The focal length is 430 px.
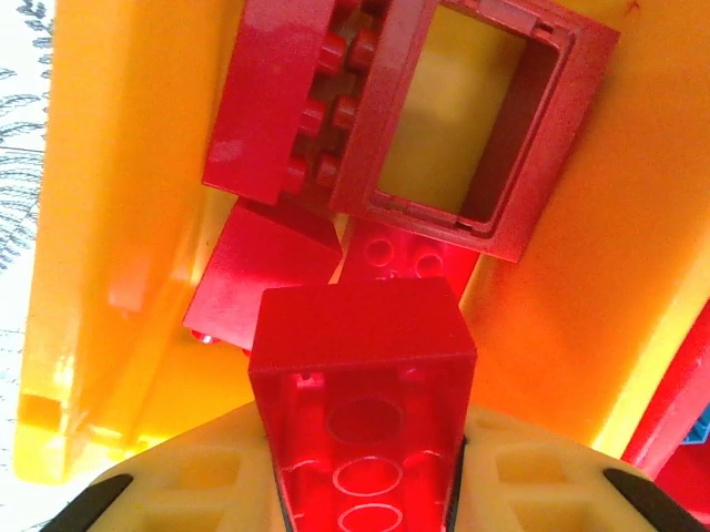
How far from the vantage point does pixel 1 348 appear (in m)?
0.150

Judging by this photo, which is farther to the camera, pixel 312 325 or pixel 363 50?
pixel 363 50

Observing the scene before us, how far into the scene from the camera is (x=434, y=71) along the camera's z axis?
127mm

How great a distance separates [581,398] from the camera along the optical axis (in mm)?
97

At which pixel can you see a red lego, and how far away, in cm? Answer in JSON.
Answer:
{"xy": [361, 366], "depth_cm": 6.1}

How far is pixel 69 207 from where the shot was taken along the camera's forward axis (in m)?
0.062

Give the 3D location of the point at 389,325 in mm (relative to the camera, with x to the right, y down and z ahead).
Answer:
(5, 9, 66)

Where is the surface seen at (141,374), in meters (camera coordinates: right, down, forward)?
(-0.058, 0.028, 0.114)

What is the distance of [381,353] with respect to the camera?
0.062 m

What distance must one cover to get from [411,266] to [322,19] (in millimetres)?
70

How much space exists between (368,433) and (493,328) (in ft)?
0.261

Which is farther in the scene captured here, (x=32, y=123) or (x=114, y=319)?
(x=32, y=123)

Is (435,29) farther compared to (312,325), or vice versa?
(435,29)

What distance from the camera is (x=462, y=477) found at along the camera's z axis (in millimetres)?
62

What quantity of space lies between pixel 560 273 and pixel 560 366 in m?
0.024

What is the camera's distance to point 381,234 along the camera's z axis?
0.414 ft

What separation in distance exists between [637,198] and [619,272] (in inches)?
0.65

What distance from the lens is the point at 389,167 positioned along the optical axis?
0.135 m
